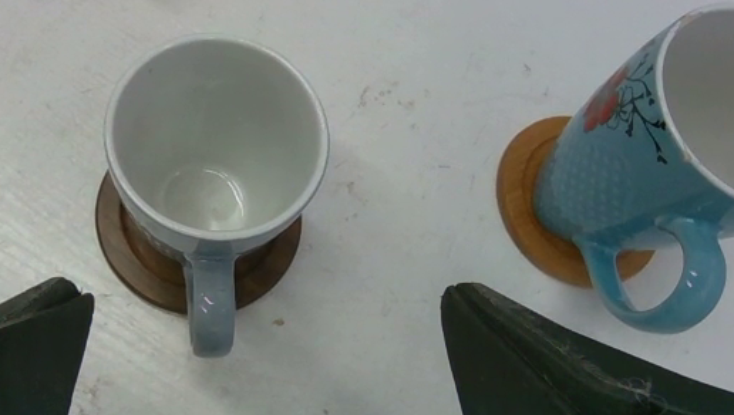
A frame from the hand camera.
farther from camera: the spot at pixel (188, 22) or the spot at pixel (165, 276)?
The spot at pixel (188, 22)
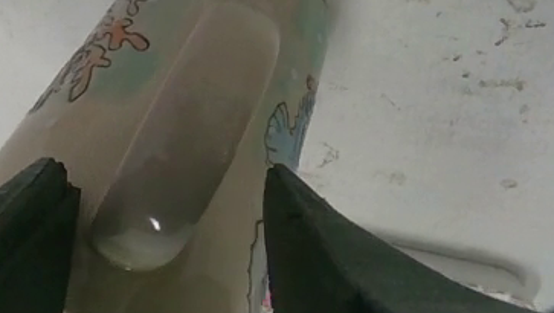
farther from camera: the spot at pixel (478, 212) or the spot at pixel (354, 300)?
The spot at pixel (478, 212)
